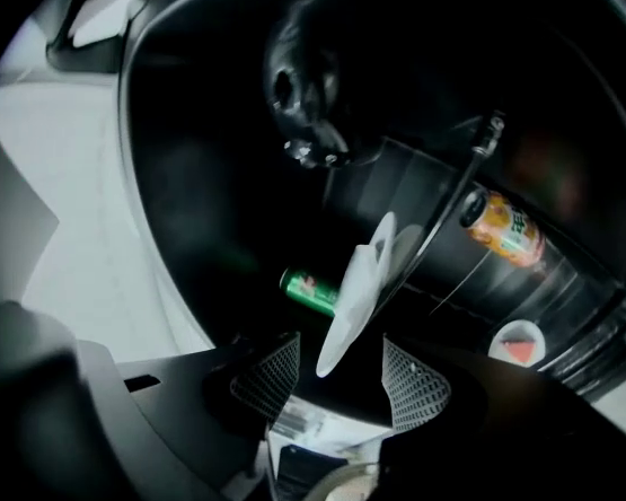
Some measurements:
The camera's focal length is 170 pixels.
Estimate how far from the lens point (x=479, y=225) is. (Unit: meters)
0.13 meters.
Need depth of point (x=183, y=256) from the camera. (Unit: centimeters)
11 centimeters.
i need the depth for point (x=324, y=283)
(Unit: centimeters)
26 centimeters.
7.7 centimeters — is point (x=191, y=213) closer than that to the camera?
No.
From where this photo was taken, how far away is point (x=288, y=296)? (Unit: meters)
0.27 meters.
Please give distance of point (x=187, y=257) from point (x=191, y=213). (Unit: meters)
0.03 meters.
